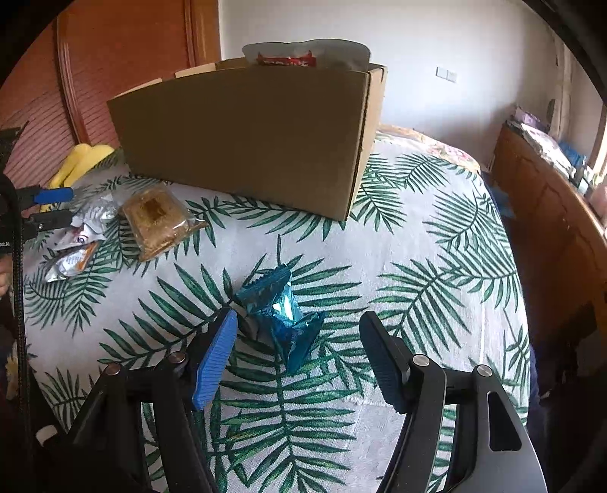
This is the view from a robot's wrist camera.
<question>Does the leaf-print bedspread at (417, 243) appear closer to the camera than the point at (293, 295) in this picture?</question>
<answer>No</answer>
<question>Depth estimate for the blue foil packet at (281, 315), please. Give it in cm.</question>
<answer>12.2</answer>
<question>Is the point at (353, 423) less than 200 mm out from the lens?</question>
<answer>Yes</answer>
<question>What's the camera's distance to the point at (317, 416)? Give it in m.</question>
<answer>0.102</answer>
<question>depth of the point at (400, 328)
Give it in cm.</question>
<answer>13.5</answer>
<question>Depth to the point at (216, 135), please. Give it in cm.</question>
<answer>17.2</answer>
